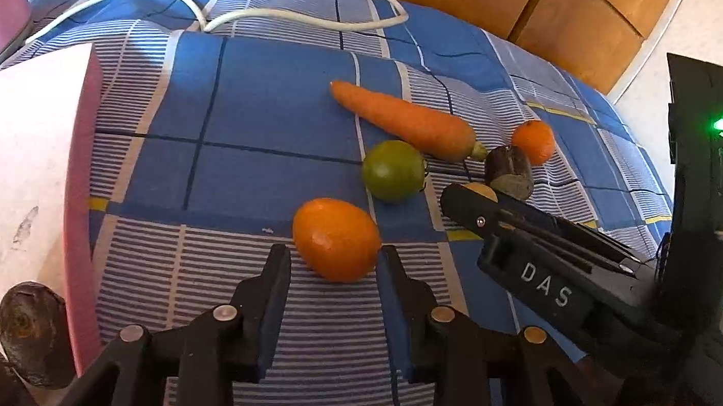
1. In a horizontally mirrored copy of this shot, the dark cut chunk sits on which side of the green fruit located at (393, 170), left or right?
left
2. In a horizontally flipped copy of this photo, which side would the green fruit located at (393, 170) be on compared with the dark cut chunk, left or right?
right
